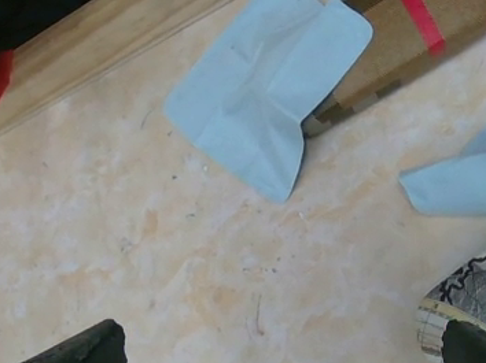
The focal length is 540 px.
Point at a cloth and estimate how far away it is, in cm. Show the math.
Position in the image: (283, 54)
Edges: (217, 161), (329, 2)
Size in pixels = sqrt((329 - 217)^2 + (161 - 2)^2) = 194 px
Physical size: about 12.8 cm
Distance from the camera = focal length * physical size / size in pixels = 540 * 12.8 / 194 = 35.6 cm
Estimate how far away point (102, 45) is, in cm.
40.7
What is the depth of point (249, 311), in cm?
35.0
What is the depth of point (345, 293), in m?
0.328
